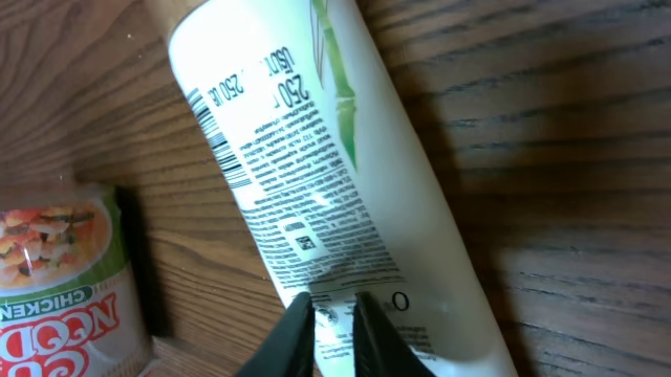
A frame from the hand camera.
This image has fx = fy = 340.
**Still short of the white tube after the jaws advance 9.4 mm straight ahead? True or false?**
True

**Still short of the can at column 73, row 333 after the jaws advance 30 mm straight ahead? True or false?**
True

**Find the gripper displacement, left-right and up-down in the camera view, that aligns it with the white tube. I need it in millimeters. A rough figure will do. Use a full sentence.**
Before approaching the white tube, the arm must first move 14 mm left and 63 mm up.

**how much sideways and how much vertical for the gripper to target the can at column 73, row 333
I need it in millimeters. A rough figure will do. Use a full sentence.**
To aim the arm at the can at column 73, row 333, jog it 120 mm left and 56 mm down.

